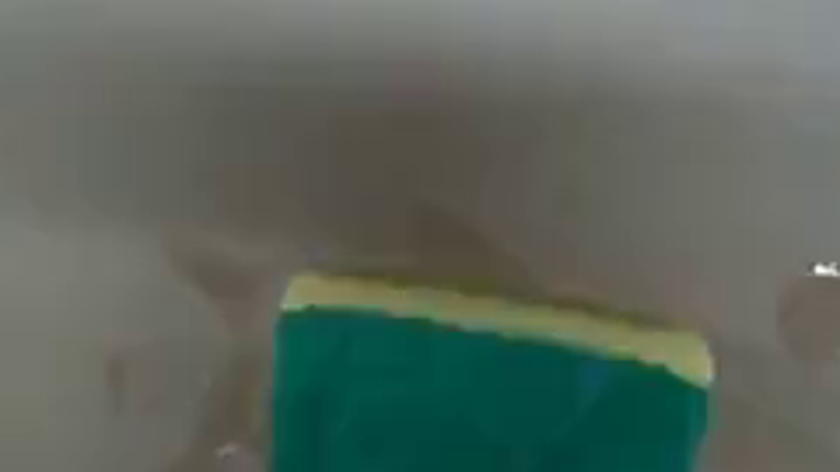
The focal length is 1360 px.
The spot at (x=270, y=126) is zero centimetres above the table.
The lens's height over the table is twenty-two centimetres.
